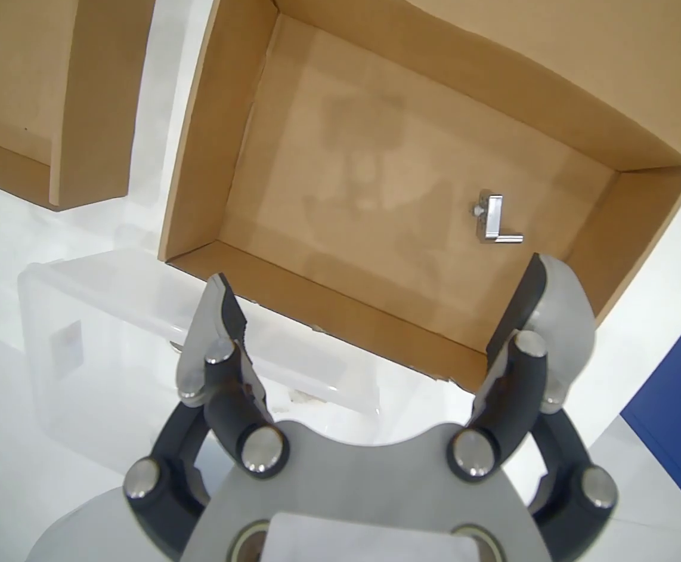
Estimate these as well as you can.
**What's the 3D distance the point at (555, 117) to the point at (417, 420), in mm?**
323 millimeters

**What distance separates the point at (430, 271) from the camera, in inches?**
10.1 inches

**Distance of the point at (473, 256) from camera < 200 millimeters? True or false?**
False

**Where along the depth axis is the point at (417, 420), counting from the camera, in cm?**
33.3 centimeters

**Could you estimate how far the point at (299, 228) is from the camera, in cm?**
26.0 centimeters

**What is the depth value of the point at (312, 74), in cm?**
21.2 centimeters

